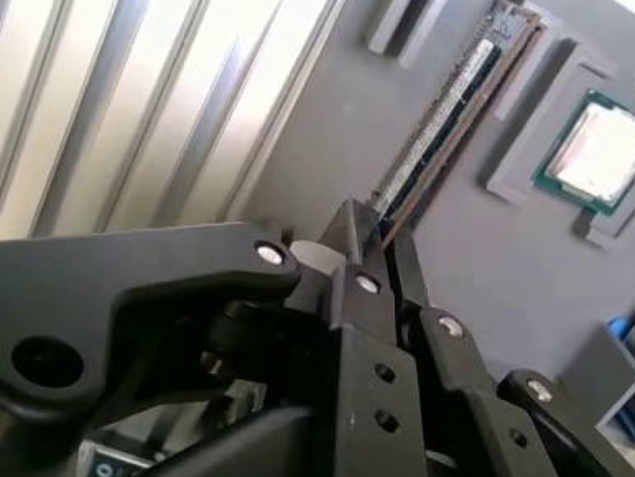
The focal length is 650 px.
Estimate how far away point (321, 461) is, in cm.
7.5
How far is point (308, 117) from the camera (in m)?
0.234
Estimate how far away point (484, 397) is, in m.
0.100
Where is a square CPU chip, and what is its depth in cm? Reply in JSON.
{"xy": [607, 143], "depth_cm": 23.2}
